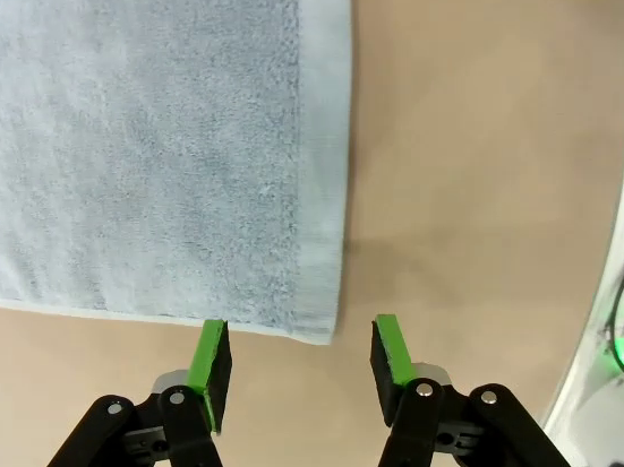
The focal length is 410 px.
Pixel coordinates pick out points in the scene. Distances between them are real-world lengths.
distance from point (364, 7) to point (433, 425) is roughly 0.134 m
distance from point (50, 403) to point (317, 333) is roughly 0.221 m
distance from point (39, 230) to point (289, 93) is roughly 0.146 m
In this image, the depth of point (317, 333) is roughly 0.188 m.
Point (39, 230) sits 0.180 m from the camera.
